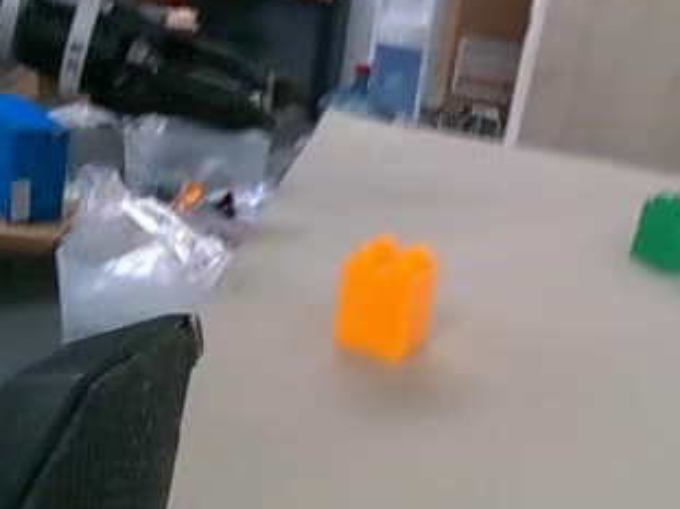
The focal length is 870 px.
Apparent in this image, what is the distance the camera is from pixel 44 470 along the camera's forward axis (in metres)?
0.069

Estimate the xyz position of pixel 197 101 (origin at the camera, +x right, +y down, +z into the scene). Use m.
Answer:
(-0.073, -0.081, 0.470)

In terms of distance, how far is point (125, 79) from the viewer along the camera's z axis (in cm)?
46.4

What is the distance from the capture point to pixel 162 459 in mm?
94

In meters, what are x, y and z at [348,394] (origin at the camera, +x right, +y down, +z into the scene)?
(0.004, 0.053, 0.333)

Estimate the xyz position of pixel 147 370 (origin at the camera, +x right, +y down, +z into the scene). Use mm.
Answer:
(-19, 12, 90)

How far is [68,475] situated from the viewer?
72 mm

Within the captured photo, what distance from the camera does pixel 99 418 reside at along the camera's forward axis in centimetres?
7.9

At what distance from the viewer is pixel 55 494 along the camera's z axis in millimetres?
69

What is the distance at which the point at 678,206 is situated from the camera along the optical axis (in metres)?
0.509

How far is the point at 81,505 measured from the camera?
0.074 meters

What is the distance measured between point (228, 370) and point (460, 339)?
10.9 centimetres

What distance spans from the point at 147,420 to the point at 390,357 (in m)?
0.272

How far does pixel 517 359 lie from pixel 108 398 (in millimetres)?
313

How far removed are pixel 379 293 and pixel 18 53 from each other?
24.2 cm

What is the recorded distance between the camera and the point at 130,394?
86 mm
